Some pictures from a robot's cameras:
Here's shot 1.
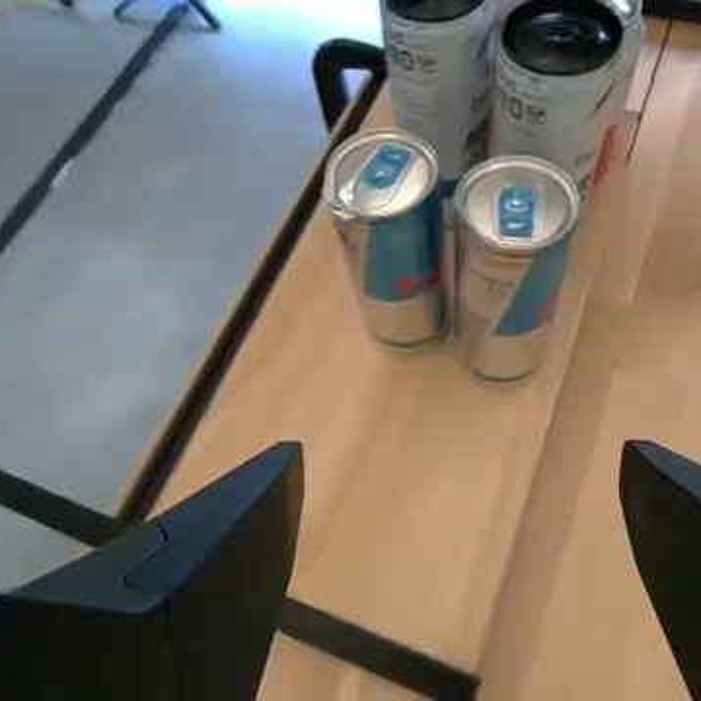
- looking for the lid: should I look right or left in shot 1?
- right
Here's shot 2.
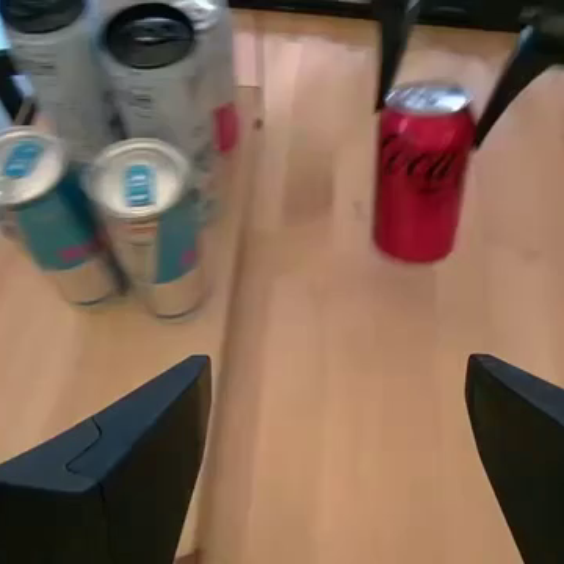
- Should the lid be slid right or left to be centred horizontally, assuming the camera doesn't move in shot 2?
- right
